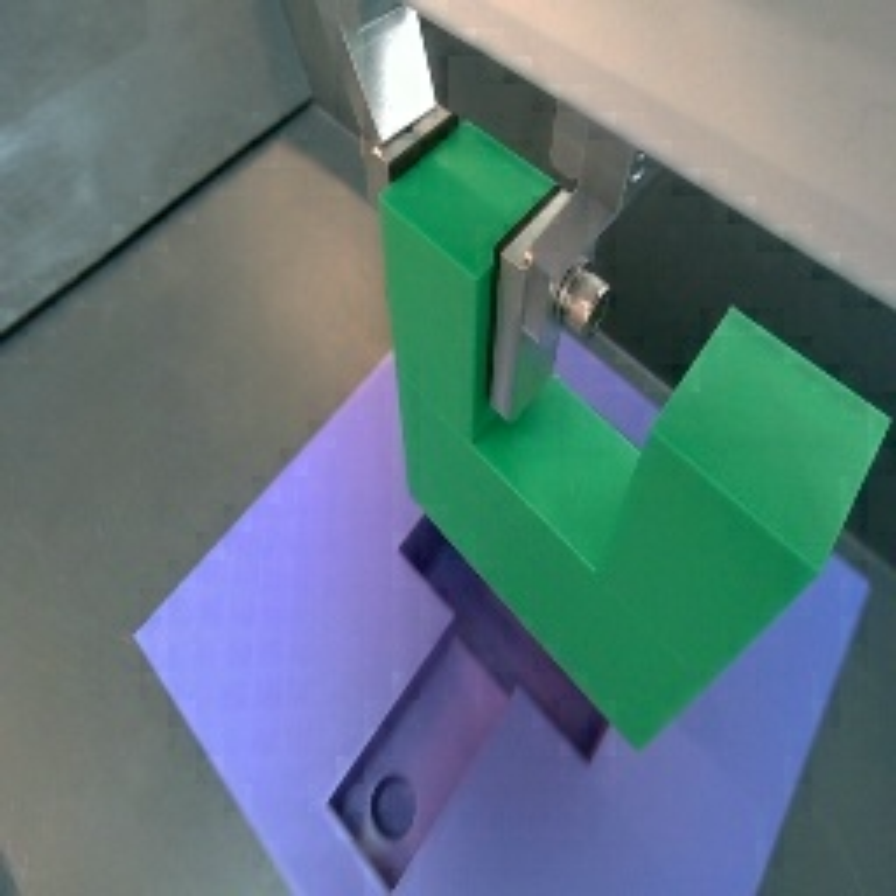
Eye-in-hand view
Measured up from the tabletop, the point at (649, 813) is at fifty-three millimetres.
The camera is two hundred eighty-two millimetres above the tabletop.
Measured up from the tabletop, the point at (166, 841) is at zero millimetres.
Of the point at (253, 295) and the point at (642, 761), the point at (642, 761) is higher.
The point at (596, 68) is two hundred forty-one millimetres above the tabletop.
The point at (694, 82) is two hundred forty-five millimetres above the tabletop.
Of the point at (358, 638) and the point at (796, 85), the point at (796, 85) is higher.
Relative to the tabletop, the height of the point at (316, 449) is fifty-three millimetres.
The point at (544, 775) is fifty-three millimetres above the tabletop.
